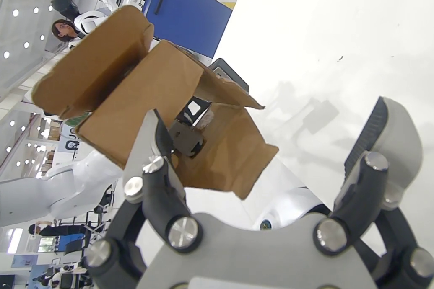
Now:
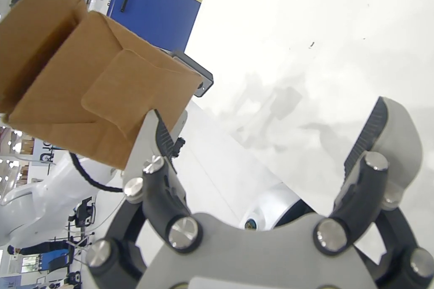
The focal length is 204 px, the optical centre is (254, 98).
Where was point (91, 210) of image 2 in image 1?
[109, 198]
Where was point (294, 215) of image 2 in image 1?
hidden
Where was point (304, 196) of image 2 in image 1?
[327, 202]
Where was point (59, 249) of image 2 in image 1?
[76, 233]
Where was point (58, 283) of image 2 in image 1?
[72, 265]
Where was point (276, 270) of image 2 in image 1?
on the gripper
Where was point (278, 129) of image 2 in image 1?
[307, 135]
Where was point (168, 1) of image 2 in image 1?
[198, 5]
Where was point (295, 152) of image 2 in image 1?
[323, 159]
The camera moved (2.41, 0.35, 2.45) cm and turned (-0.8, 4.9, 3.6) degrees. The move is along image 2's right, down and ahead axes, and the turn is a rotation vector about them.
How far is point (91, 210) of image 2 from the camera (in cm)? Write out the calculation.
Same point in image 1: (109, 198)
Lens distortion: too large to triangulate
Depth by eye ≈ 407.6 cm
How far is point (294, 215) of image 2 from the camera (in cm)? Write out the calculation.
Same point in image 1: hidden, so can't triangulate
Depth by eye ≈ 58.5 cm
